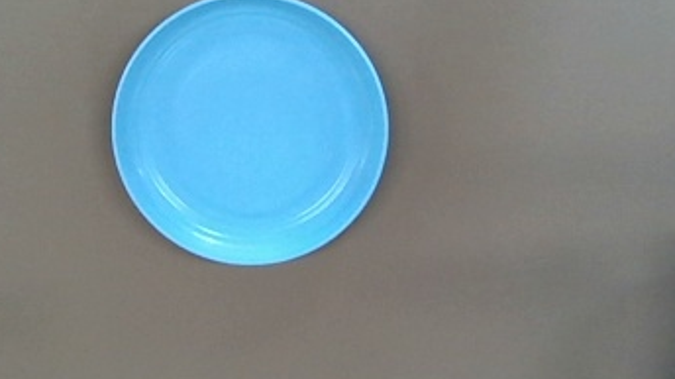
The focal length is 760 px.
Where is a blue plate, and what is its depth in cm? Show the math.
Pixel: (250, 108)
Edges: (112, 128), (387, 128)
Size in the image = 387 − 112 = 275 px
Physical size ≈ 20.1 cm
Distance from the camera = focal length × physical size / size in the image = 760 × 20.1 / 275 = 55.5 cm
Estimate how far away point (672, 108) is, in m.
0.57
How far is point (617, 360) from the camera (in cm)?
61.6
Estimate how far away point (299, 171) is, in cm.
57.2
